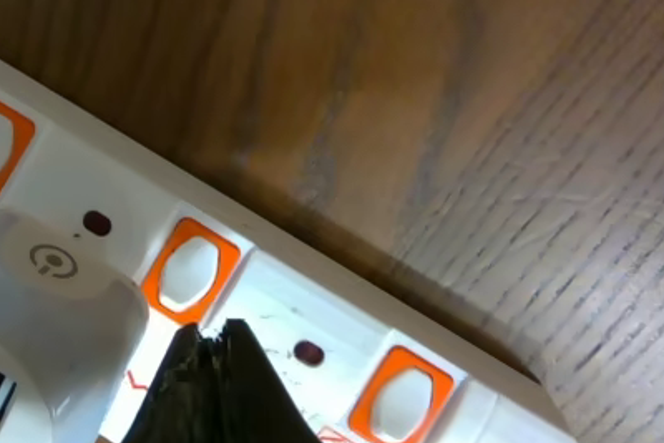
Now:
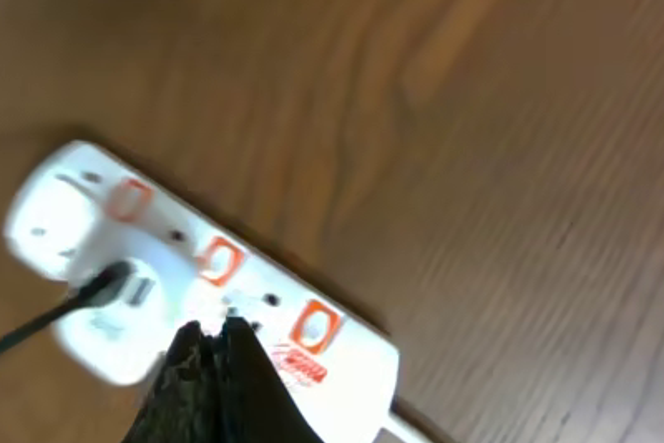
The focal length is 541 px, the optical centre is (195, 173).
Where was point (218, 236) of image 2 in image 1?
[185, 218]
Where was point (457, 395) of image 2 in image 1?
out of view
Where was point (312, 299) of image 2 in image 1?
[396, 346]
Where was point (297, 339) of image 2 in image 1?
[364, 429]
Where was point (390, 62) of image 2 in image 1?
out of view
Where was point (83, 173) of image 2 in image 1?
out of view
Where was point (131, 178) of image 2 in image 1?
out of view
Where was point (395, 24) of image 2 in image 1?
out of view
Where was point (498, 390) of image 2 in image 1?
out of view
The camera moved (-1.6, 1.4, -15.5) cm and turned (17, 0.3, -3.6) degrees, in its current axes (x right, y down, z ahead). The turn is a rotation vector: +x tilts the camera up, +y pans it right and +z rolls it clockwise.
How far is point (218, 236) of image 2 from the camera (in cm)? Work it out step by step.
Match in image 1: (185, 218)
Lens distortion: small
Without the rotation = (185, 218) rotated by (-17, -0.3, 3.6) degrees = (173, 388)
Disparity in y = 388 - 236 = 152 px
Pixels from centre = 388 - 173 = 215 px
Depth = (focal length * move down - pixels from centre * move ahead) / disparity = (541 * 1.4 - 215 * (-15.5)) / 152 = (757.4 - (-3332.5)) / 152 = 4089.9 / 152 = 26.9 cm
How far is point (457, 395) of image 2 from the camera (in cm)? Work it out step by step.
Match in image 1: out of view, so can't triangulate
Depth ≈ 25.7 cm
